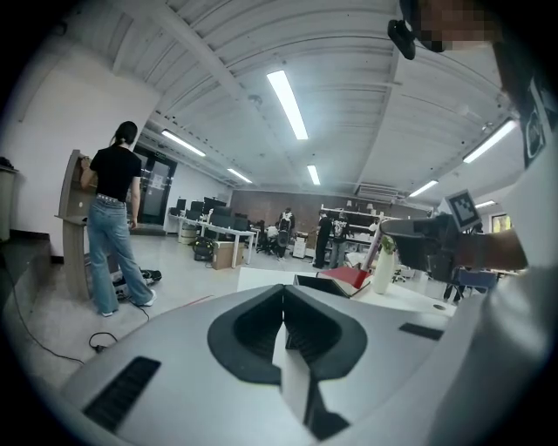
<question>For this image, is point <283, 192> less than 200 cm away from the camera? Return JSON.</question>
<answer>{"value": false}</answer>
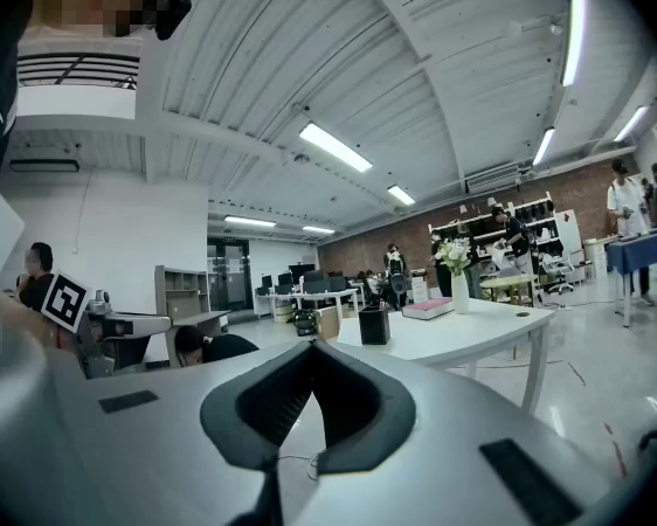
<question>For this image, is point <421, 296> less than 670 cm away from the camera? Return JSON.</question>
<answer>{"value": true}</answer>
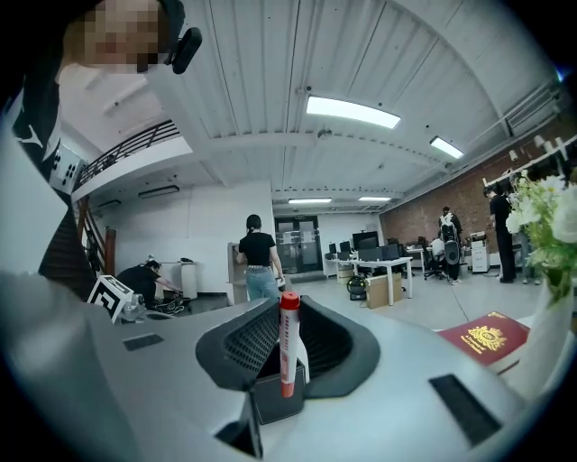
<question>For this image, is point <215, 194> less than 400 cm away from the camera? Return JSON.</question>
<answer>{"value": true}</answer>
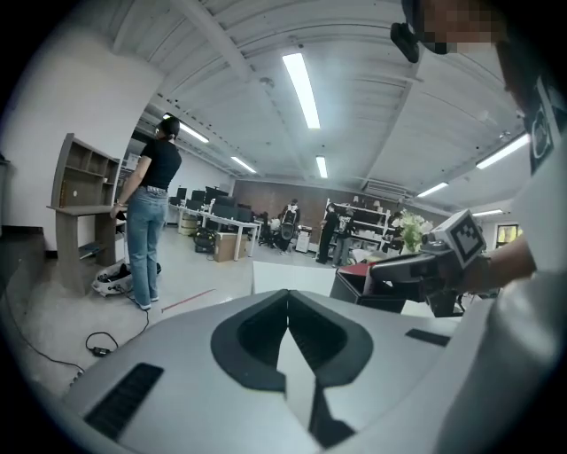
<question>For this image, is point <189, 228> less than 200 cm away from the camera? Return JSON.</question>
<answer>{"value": false}</answer>
